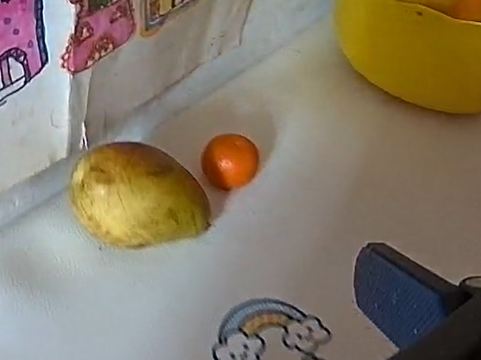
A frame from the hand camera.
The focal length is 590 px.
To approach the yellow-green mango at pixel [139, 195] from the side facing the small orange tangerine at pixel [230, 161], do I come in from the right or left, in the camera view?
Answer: Right
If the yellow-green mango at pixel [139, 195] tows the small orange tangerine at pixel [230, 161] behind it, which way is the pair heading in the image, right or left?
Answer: Left
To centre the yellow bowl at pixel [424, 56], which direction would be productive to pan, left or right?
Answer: Right
